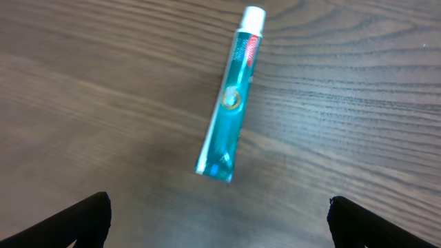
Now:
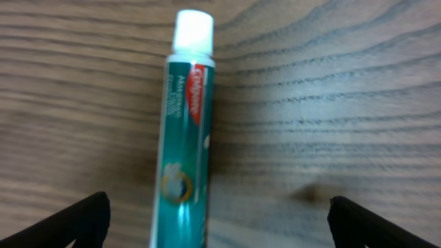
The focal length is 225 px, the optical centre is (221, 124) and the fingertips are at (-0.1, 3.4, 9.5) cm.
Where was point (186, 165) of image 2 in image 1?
[239, 88]
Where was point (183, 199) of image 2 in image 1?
[234, 107]
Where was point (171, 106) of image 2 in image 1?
[236, 55]
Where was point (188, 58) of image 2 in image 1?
[249, 31]
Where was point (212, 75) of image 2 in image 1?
[259, 43]
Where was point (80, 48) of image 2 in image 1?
[181, 19]
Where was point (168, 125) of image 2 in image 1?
[232, 64]
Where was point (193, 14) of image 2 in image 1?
[255, 8]
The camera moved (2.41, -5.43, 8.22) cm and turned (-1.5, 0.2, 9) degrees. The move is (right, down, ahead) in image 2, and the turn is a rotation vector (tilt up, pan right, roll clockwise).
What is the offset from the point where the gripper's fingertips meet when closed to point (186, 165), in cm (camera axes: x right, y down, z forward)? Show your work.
Match in image 1: (239, 88)
Lens distortion: small
With the camera's turn undone = (239, 88) rotated by (1.5, -0.2, -9) degrees = (232, 80)
Shift in y = 80 − 165 = -85 px
Pixels from centre = 80 − 124 = -44 px
Depth = (focal length × move down − pixels from centre × move ahead) ÷ shift = (225 × (-5.43) − (-44) × 8.22) ÷ (-85) = (-1221.75 − (-361.68)) ÷ (-85) = -860.07 ÷ (-85) = 10.1 cm
Right of the camera = (x − centre x) × depth ÷ focal length = (186 − 221) × 10.1 ÷ 225 = -1.6 cm
Down from the camera = (y − centre y) × depth ÷ focal length = (165 − 124) × 10.1 ÷ 225 = 1.8 cm
Offset = (right, down, depth) − fingertips = (-1.6, 1.8, 10.1) − (-0.1, 3.4, 9.5) = (-1.5, -1.6, 0.6) cm
Would the fingertips close on that exact spot? maybe
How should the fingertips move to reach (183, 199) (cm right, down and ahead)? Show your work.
Match in image 1: (234, 107)
Lens distortion: small
With the camera's turn undone = (234, 107) rotated by (1.5, -0.2, -9) degrees = (230, 99)
Shift in y = 99 − 199 = -100 px
Pixels from centre = 99 − 124 = -25 px
Depth = (focal length × move down − pixels from centre × move ahead) ÷ shift = (225 × (-5.43) − (-25) × 8.22) ÷ (-100) = (-1221.75 − (-205.5)) ÷ (-100) = -1016.25 ÷ (-100) = 10.2 cm
Right of the camera = (x − centre x) × depth ÷ focal length = (183 − 221) × 10.2 ÷ 225 = -1.7 cm
Down from the camera = (y − centre y) × depth ÷ focal length = (199 − 124) × 10.2 ÷ 225 = 3.4 cm
Offset = (right, down, depth) − fingertips = (-1.7, 3.4, 10.2) − (-0.1, 3.4, 9.5) = (-1.6, 0.0, 0.7) cm
Would the fingertips close on that exact spot? maybe
